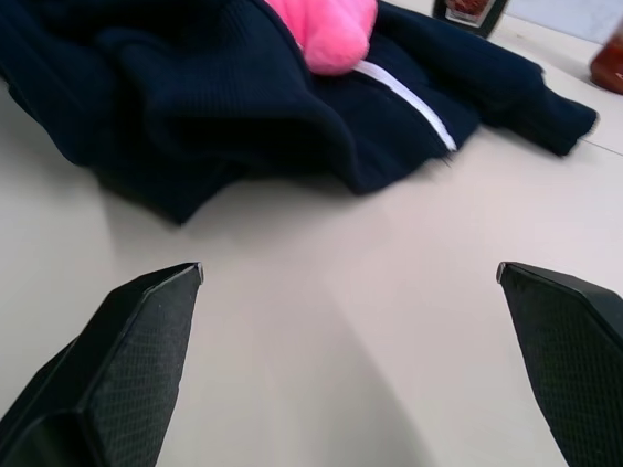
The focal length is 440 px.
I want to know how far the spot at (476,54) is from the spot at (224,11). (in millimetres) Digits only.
174

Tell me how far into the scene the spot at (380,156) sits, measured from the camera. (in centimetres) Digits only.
22.1

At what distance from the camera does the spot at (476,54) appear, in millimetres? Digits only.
268

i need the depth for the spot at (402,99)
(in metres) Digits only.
0.234

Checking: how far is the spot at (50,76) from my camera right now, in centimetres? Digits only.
17.0

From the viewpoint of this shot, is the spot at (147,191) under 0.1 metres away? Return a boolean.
False

